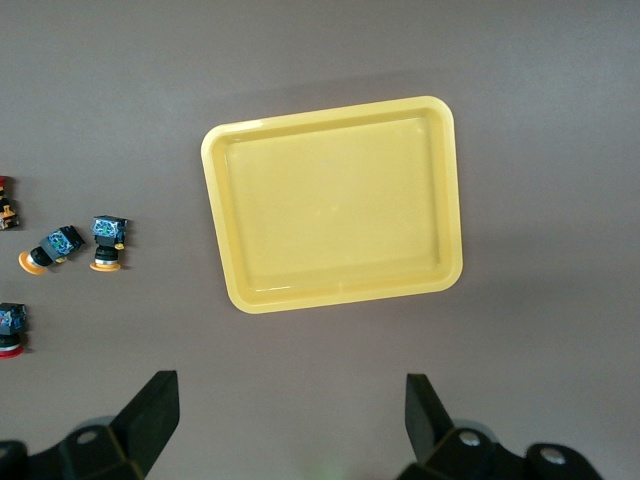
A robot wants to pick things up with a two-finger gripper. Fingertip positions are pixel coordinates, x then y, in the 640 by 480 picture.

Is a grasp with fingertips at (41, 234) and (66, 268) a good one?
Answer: Yes

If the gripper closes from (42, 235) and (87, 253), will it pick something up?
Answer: Yes

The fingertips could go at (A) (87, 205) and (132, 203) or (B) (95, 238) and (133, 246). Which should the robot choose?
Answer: B

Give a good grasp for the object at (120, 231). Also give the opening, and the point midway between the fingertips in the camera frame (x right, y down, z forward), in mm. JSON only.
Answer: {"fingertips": [[89, 232], [138, 254]], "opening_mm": 78, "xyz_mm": [-304, 3, 560]}

